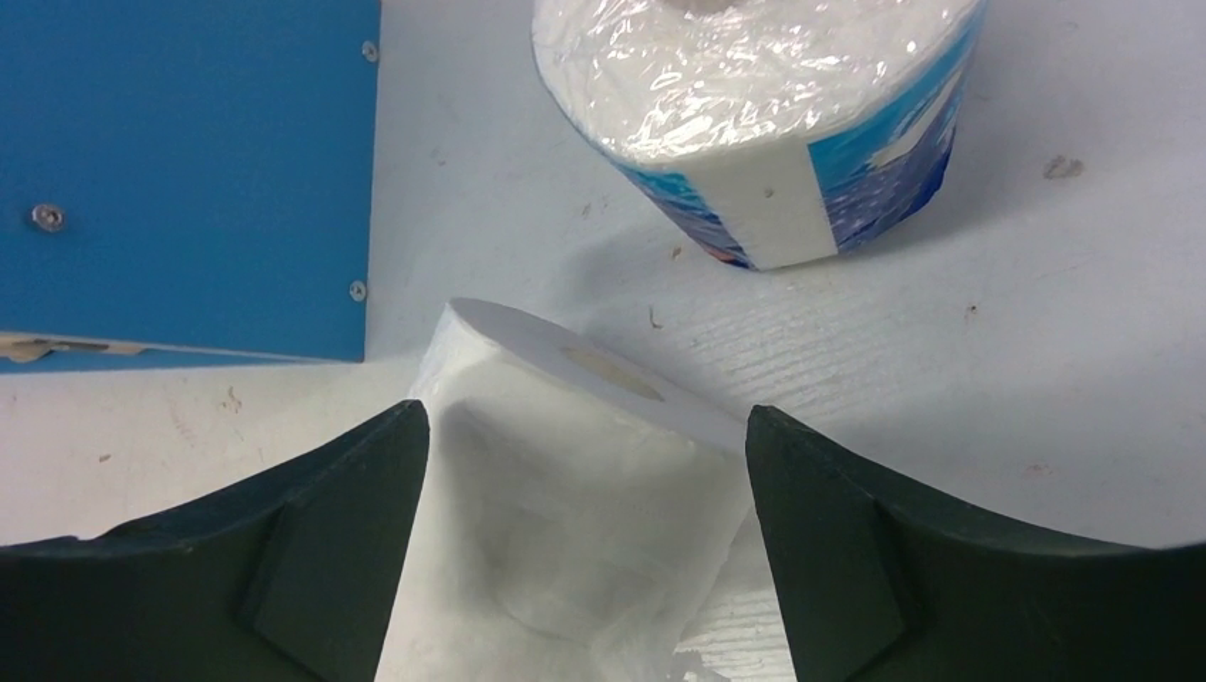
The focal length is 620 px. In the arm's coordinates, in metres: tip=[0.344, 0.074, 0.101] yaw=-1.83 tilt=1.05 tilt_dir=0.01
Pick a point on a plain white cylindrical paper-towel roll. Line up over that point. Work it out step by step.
Plain white cylindrical paper-towel roll: pixel (583, 505)
Where the gripper would land: (603, 415)
Offset right in the picture ≈ -0.006 m
Offset up in the picture ≈ -0.022 m
Picture right, in the arm's axes = (cos(yaw), sin(yaw)) = (cos(-1.83), sin(-1.83)) = (-0.256, -0.967)
Picture up, in the arm's axes = (-sin(yaw), cos(yaw)) = (0.967, -0.256)
Move = offset right × picture right + offset up × picture up = -0.006 × (-0.256, -0.967) + (-0.022) × (0.967, -0.256) = (-0.020, 0.011) m
Goal = tip + move = (0.344, 0.074) + (-0.020, 0.011) = (0.324, 0.085) m
Distance to move = √((-0.020)² + 0.011²) = 0.023 m
Lined up already (within 0.02 m)? 0.023 ≥ 0.02, so no
